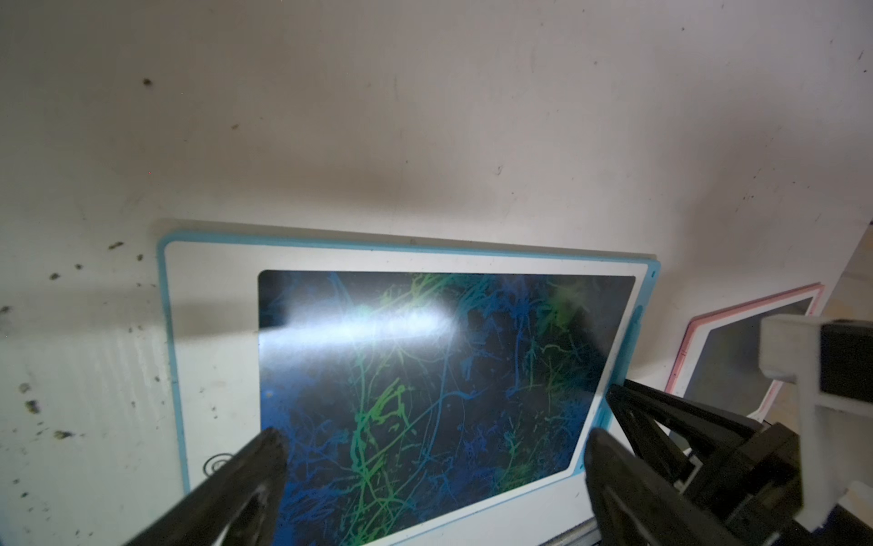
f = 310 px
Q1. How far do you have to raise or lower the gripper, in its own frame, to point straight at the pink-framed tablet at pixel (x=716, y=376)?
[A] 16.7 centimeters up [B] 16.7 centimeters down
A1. B

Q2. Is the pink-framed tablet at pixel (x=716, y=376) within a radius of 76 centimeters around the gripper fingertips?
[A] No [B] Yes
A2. B

